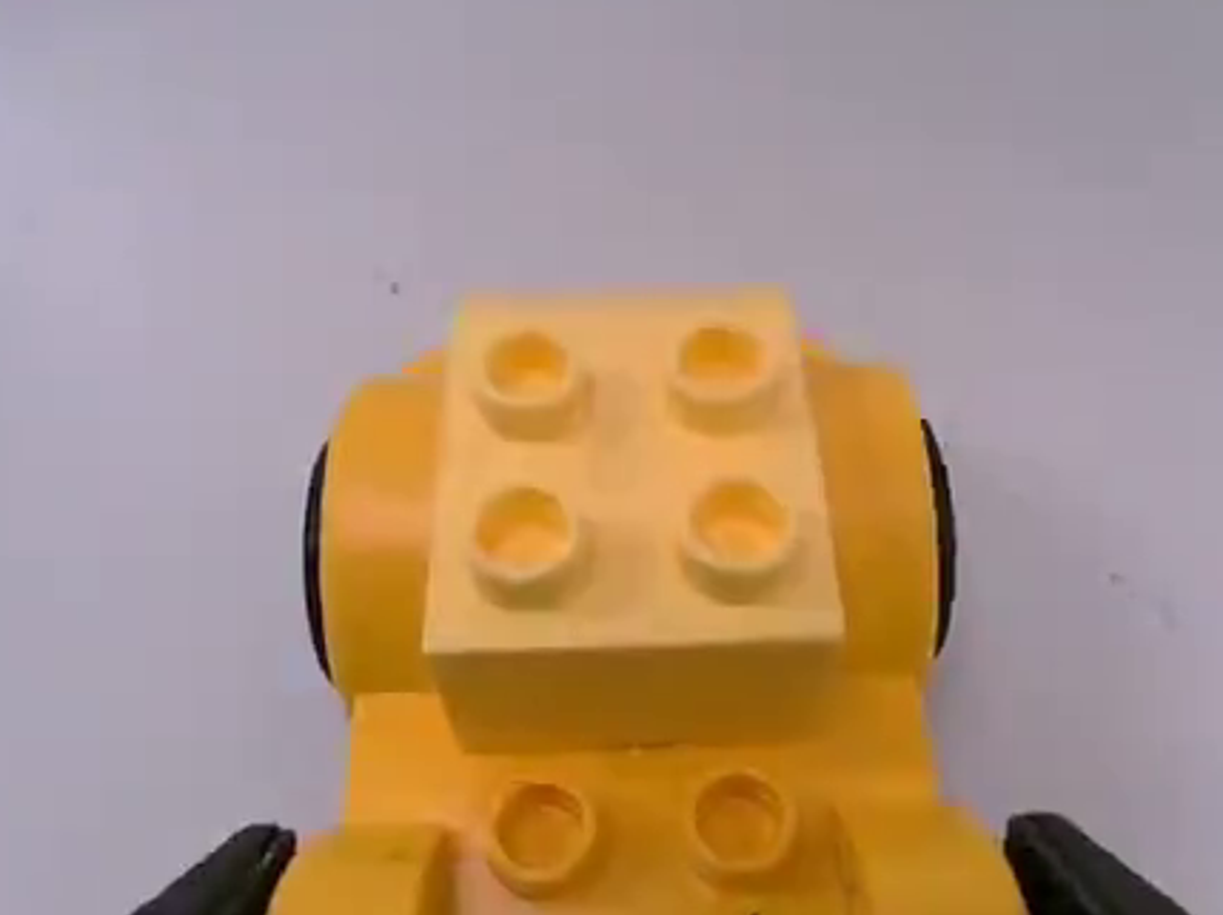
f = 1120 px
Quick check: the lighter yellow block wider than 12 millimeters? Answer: yes
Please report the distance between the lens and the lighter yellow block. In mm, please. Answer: ~87 millimeters
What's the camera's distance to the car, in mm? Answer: ~86 millimeters
